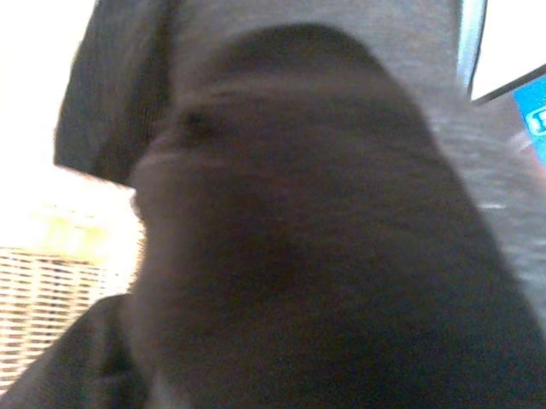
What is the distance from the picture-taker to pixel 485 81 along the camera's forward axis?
0.809ft

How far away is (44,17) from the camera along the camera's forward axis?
24.2cm

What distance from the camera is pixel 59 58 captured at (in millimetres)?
252

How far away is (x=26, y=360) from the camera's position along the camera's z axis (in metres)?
0.234

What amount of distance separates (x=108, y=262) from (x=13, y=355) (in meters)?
0.088

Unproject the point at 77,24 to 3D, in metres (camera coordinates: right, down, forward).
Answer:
(-0.142, -0.133, 0.240)

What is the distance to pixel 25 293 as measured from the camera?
0.793ft

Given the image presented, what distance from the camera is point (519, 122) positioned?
233 mm

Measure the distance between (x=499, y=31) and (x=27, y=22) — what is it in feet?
1.119

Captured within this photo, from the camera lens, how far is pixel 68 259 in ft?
0.867

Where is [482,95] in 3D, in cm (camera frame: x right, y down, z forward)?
(15.8, -8.4, 25.0)

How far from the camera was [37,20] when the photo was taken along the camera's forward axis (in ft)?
0.800

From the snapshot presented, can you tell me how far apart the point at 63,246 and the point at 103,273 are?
0.141ft

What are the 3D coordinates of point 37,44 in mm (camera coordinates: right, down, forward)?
(-179, -125, 253)

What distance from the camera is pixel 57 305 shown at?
0.256 meters

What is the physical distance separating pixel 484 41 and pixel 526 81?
0.041 m
